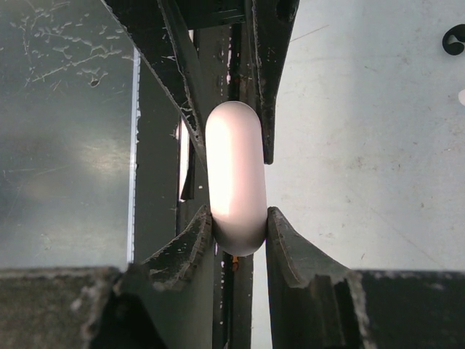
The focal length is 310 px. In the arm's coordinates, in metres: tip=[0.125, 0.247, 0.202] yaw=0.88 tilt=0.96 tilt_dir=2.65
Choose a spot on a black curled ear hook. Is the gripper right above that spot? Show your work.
Black curled ear hook: pixel (461, 30)
Spot straight below the gripper: (294, 200)
Error right in the image ≈ 0.160 m
Error up in the image ≈ 0.155 m
Image right, in the arm's axes = (cos(yaw), sin(yaw)) = (cos(0.88), sin(0.88)) = (0.637, 0.771)
Image up, in the arm's axes = (-sin(yaw), cos(yaw)) = (-0.771, 0.637)
Move = error right × image right + error up × image up = 0.160 × (0.637, 0.771) + 0.155 × (-0.771, 0.637) = (-0.018, 0.222) m
Goal = tip + move = (0.125, 0.247) + (-0.018, 0.222) = (0.107, 0.469) m
Distance to move = √((-0.018)² + 0.222²) = 0.223 m
Lined up (within 0.02 m)? 0.223 ≥ 0.02, so no
